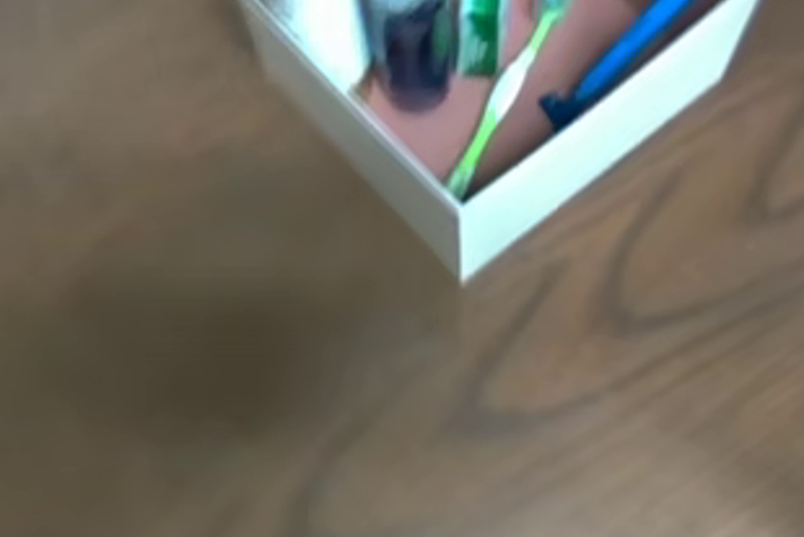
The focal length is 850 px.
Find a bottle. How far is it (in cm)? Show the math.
Pixel: (426, 42)
Opposite edges: (369, 15), (449, 9)
Size in pixels = √((449 − 369)² + (15 − 9)²) = 80 px
True size ≈ 4.0 cm
Depth = focal length × true size / size in pixels = 850 × 4.0 / 80 = 42.5 cm
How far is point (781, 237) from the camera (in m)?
0.45
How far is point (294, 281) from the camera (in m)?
0.49
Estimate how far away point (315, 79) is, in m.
0.43
